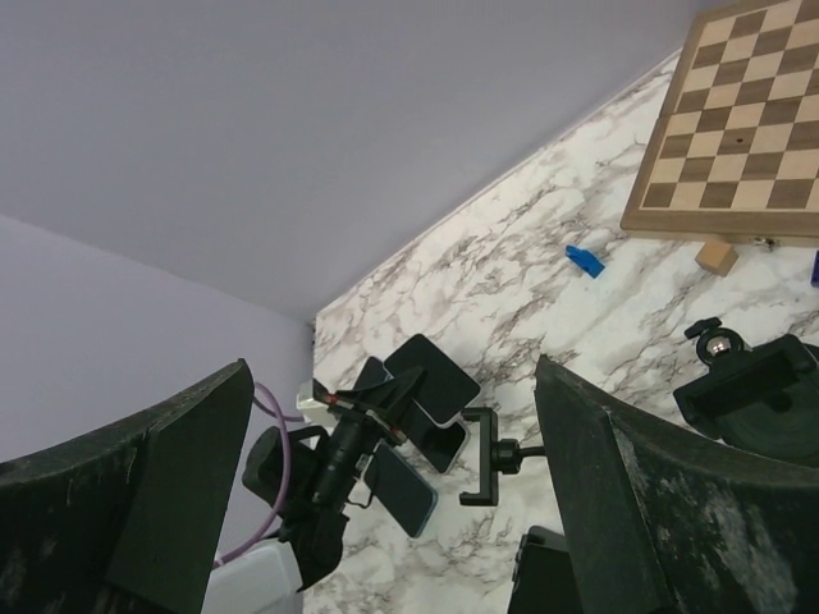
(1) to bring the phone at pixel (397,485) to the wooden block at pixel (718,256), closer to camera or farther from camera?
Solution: closer
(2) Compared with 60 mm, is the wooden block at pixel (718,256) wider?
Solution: no
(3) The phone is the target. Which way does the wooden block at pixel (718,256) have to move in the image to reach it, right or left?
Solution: left
